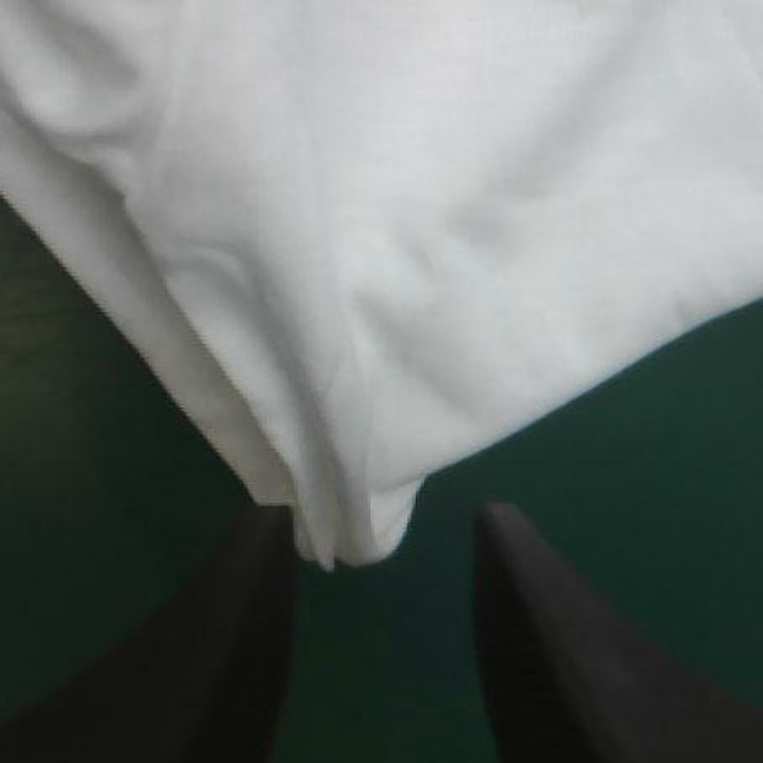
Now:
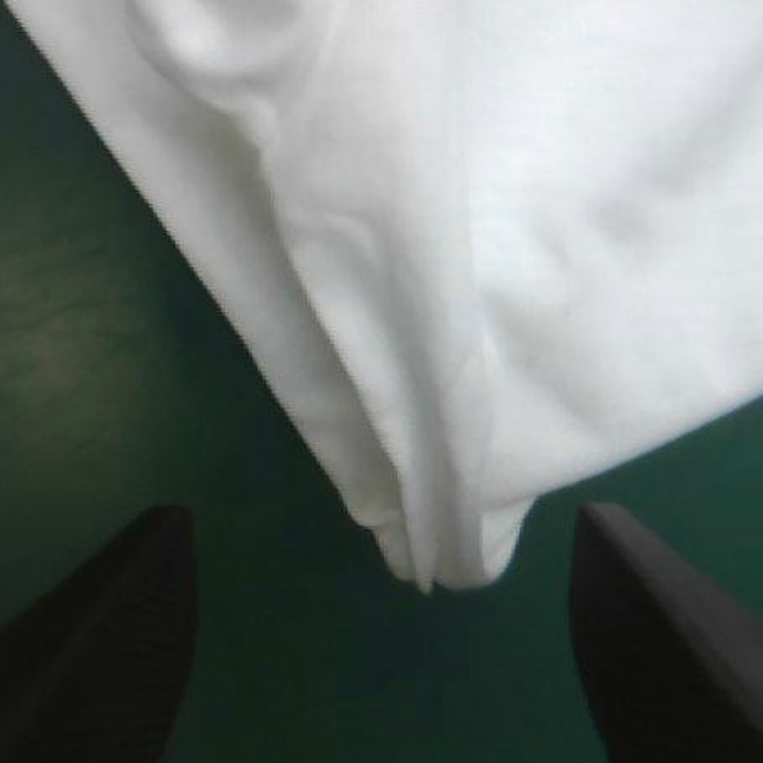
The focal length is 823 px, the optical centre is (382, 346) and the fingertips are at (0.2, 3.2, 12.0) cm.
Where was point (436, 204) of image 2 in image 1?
[294, 233]
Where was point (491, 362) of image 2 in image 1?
[369, 361]
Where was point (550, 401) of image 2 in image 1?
[428, 392]
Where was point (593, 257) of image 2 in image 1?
[455, 261]
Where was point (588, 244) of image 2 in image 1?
[449, 249]
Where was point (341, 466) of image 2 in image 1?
[242, 461]
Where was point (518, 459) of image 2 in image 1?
[402, 446]
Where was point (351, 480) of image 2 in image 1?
[252, 472]
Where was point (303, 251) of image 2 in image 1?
[176, 280]
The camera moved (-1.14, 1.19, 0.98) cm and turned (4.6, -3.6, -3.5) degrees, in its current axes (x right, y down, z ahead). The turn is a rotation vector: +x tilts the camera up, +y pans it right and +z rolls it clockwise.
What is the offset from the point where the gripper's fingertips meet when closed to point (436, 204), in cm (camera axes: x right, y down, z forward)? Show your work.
Match in image 1: (294, 233)
Lens distortion: small
Without the rotation = (294, 233) rotated by (-4.6, 3.6, 3.5) degrees = (351, 297)
Disparity in y = 297 - 204 = 93 px
Pixels from centre = 297 - 346 = -49 px
Depth = (focal length * move down - pixels from centre * move ahead) / disparity = (823 * 1.19 - (-49) * 0.98) / 93 = (979.37 - (-48.02)) / 93 = 1027.39 / 93 = 11.0 cm
Right of the camera = (x - centre x) * depth / focal length = (436 - 382) * 11.0 / 823 = 0.7 cm
Down from the camera = (y - centre y) * depth / focal length = (204 - 346) * 11.0 / 823 = -1.9 cm
Offset = (right, down, depth) - fingertips = (0.7, -1.9, 11.0) - (0.2, 3.2, 12.0) = (0.5, -5.1, -1.0) cm
Between the fingers? no
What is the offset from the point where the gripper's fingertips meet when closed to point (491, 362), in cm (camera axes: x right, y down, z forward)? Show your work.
Match in image 1: (369, 361)
Lens distortion: small
Without the rotation = (369, 361) rotated by (-4.6, 3.6, 3.5) degrees = (418, 428)
Disparity in x = 418 - 491 = -73 px
Pixels from centre = 418 - 382 = 36 px
Depth = (focal length * move right - pixels from centre * move ahead) / disparity = (823 * (-1.14) - 36 * 0.98) / (-73) = (-938.22 - 35.28) / (-73) = -973.5 / (-73) = 13.3 cm
Right of the camera = (x - centre x) * depth / focal length = (491 - 382) * 13.3 / 823 = 1.8 cm
Down from the camera = (y - centre y) * depth / focal length = (362 - 346) * 13.3 / 823 = 0.3 cm
Offset = (right, down, depth) - fingertips = (1.8, 0.3, 13.3) - (0.2, 3.2, 12.0) = (1.6, -2.9, 1.3) cm
Between the fingers? no
